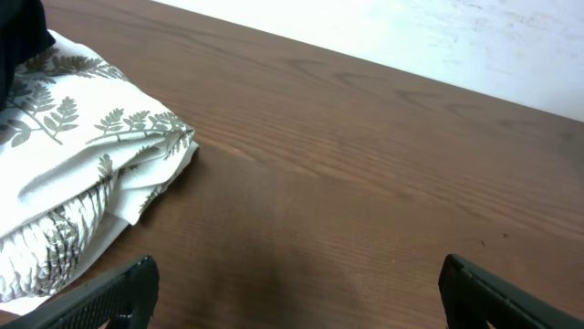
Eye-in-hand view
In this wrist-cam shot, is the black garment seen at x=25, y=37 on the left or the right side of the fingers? left
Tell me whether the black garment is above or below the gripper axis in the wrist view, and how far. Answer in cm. up 6.4 centimeters
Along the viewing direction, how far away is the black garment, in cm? 15.7 centimeters
